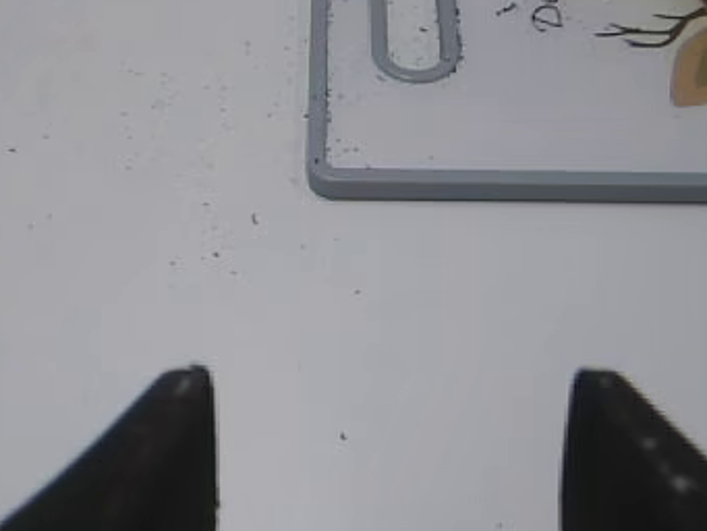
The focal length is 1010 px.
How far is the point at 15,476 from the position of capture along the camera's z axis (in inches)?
13.51

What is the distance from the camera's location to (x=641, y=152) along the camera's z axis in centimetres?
41.8

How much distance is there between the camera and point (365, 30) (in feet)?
1.508

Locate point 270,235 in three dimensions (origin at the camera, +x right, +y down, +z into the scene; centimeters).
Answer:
(-3.2, -1.2, 39.9)

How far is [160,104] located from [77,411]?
0.474 feet

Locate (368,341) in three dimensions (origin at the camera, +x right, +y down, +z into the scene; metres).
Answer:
(0.005, 0.027, 0.373)

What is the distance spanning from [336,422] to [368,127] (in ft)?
0.435

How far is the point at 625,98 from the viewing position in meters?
0.435

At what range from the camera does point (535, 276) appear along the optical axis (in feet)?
1.276

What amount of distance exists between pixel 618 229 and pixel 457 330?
8.1cm

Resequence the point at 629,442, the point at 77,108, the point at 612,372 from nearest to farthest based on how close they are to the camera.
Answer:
1. the point at 629,442
2. the point at 612,372
3. the point at 77,108

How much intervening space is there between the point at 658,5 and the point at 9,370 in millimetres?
324

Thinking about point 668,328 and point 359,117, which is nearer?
point 668,328

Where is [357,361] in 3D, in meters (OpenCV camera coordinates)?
(0.002, 0.034, 0.368)

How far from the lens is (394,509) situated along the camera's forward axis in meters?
0.338

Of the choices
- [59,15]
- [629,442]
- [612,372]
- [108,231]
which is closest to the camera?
[629,442]

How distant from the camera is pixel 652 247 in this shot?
39.6cm

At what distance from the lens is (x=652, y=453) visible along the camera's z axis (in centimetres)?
9.8

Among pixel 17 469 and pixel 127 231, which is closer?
pixel 17 469

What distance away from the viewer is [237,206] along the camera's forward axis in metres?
0.407

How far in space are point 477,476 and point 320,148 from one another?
14.9cm

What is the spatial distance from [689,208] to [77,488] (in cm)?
35.7

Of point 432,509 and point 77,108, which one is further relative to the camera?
point 77,108
